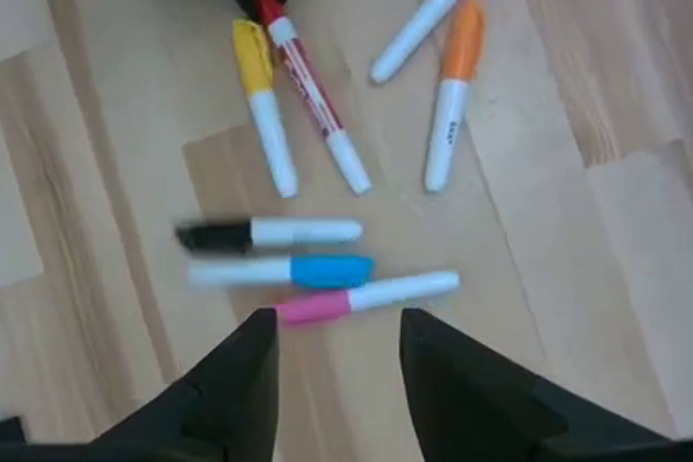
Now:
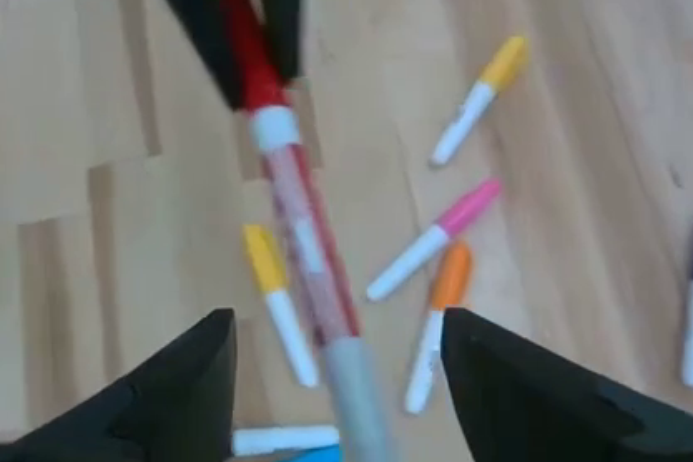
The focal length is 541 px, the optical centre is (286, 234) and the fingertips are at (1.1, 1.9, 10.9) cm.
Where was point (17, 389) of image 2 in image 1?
[24, 234]
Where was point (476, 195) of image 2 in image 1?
out of view
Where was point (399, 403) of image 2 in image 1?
[421, 178]
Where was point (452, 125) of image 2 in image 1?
out of view
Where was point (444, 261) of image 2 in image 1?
[453, 26]
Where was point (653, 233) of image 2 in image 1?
out of view
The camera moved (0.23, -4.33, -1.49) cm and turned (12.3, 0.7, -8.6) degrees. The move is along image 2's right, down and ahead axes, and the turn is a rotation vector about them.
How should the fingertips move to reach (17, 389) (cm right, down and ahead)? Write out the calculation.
Match in image 1: (24, 234)
Lens distortion: small
Without the rotation = (24, 234) rotated by (-12.3, -0.7, 8.6) degrees = (6, 311)
Disparity in y = 311 - 389 = -78 px
Pixels from centre = 311 - 234 = 77 px
Depth = (focal length * move down - pixels from centre * move ahead) / disparity = (541 * (-4.33) - 77 * (-1.49)) / (-78) = (-2342.53 - (-114.73)) / (-78) = -2227.8 / (-78) = 28.6 cm
Right of the camera ≈ -14.4 cm
Down from the camera ≈ 8.3 cm
Offset = (right, down, depth) - fingertips = (-14.4, 8.3, 28.6) - (1.1, 1.9, 10.9) = (-15.5, 6.4, 17.7) cm
Would closing now pinch that exact spot? no
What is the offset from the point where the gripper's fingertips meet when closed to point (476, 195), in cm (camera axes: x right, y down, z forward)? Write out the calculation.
Match in image 1: out of view, so can't triangulate
Depth ≈ 27.8 cm
Right of the camera = (x - centre x) * depth / focal length = (476 - 286) * 27.8 / 541 = 9.8 cm
Down from the camera = (y - centre y) * depth / focal length = (195 - 234) * 27.8 / 541 = -2.0 cm
Offset = (right, down, depth) - fingertips = (9.8, -2.0, 27.8) - (1.1, 1.9, 10.9) = (8.7, -3.9, 16.9) cm
Would closing now pinch that exact spot? no
